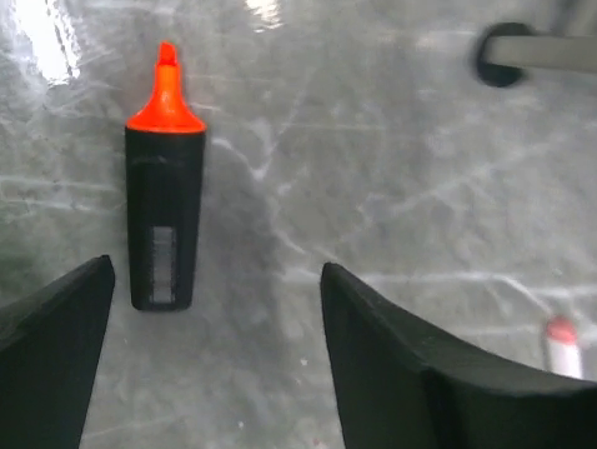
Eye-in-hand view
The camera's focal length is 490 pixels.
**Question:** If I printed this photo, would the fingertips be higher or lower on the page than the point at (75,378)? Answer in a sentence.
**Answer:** The fingertips are higher in the photo.

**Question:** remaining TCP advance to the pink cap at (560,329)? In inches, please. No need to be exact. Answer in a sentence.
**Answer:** The approach depth from the fingertips to the pink cap at (560,329) is about 1 inch.

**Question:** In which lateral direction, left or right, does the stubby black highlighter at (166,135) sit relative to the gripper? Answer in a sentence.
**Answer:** To bring the tool in line with the stubby black highlighter at (166,135), nudge it left.

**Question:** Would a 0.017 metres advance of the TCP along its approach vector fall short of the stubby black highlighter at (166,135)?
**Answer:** yes

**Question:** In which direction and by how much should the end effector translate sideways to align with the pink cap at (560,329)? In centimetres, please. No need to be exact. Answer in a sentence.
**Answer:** To line the gripper up with the pink cap at (560,329), it needs to move 16 centimetres to the right.

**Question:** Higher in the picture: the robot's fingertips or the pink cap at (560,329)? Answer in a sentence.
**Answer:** In the picture, the robot's fingertips appear higher than the pink cap at (560,329).

